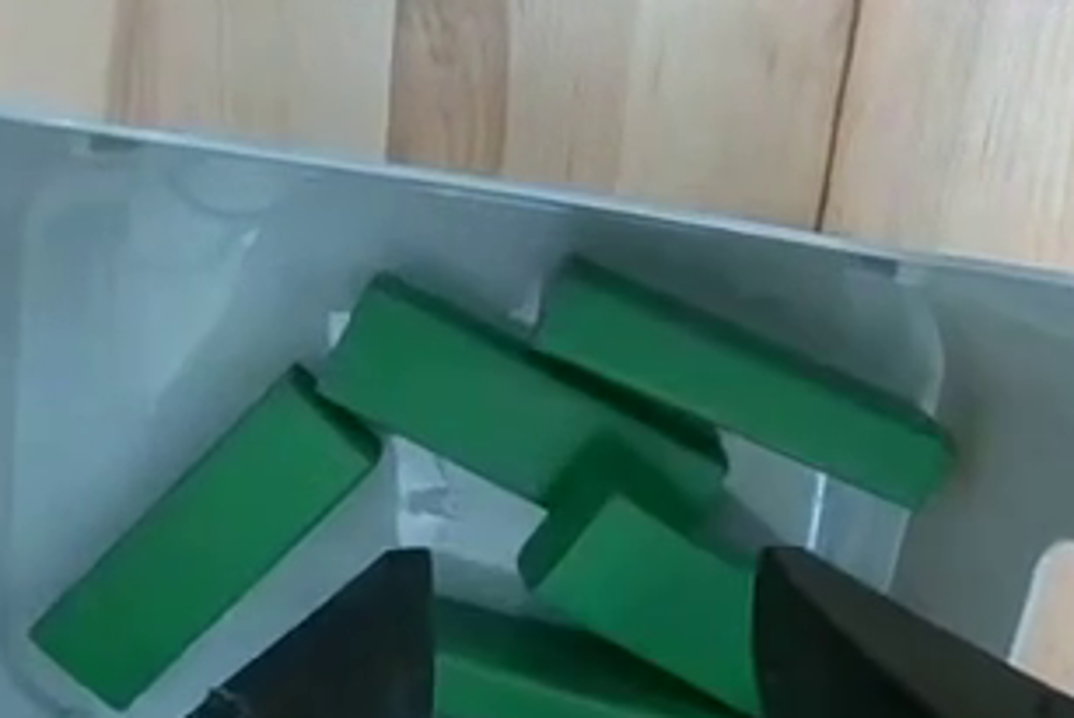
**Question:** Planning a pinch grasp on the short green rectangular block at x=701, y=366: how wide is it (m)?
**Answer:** 0.017 m

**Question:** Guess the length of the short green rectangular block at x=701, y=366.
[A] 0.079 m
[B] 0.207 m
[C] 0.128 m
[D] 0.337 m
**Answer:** [A] 0.079 m

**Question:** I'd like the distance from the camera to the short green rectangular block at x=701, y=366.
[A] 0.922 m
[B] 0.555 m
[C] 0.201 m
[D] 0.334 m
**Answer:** [C] 0.201 m

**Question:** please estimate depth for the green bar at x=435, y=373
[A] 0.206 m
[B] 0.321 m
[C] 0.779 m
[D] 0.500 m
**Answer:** [A] 0.206 m

